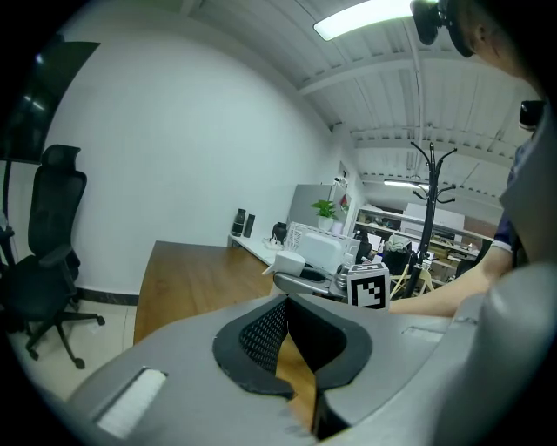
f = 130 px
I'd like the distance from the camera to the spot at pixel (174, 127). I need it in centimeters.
I'd estimate 64.7 cm.
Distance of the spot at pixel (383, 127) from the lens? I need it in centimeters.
It's about 146.6 cm away.
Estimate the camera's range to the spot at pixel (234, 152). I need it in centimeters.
Approximately 100.2 cm.
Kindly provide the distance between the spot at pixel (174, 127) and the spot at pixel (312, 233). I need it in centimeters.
About 120.8 cm apart.
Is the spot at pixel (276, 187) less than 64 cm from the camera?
nope
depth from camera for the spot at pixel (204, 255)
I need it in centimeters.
Estimated at 62.8 cm.
